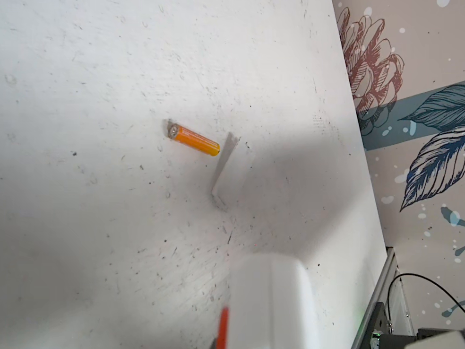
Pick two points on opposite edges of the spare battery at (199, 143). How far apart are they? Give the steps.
Real span ≈ 4.5 cm
Edge pixels: (166, 127), (219, 153)
Apparent span = √((219 - 166)² + (153 - 127)²) = 59 px
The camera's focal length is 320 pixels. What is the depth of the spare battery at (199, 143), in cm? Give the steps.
Distance = focal length · real span / apparent span = 320 · 4.5 / 59 = 24.4 cm
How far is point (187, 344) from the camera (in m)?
0.20
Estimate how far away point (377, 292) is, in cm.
57.2
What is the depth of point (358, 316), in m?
0.47
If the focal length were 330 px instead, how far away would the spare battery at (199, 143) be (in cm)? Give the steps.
Distance = focal length · real span / apparent span = 330 · 4.5 / 59 = 25.2 cm
